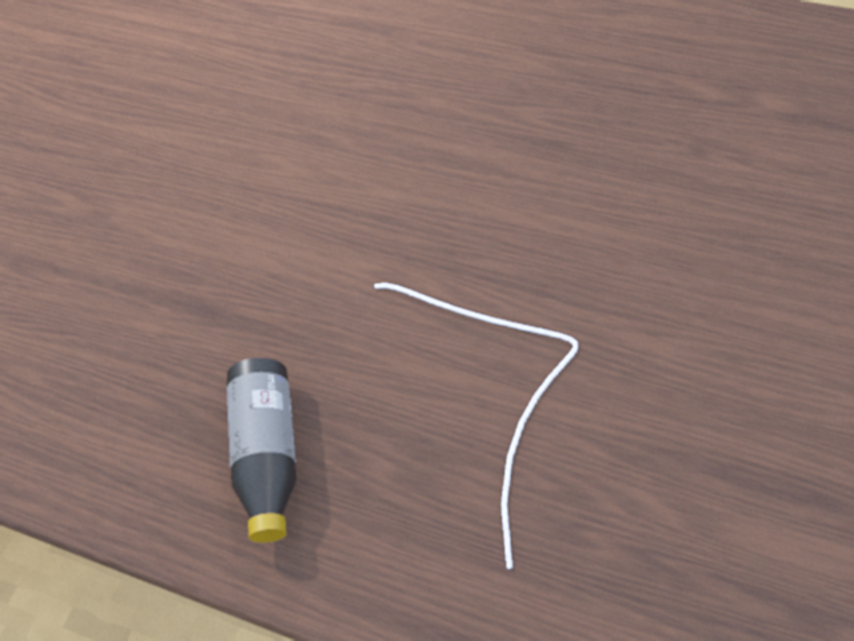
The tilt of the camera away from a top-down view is 33 degrees.
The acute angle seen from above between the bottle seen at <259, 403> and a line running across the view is 81 degrees.
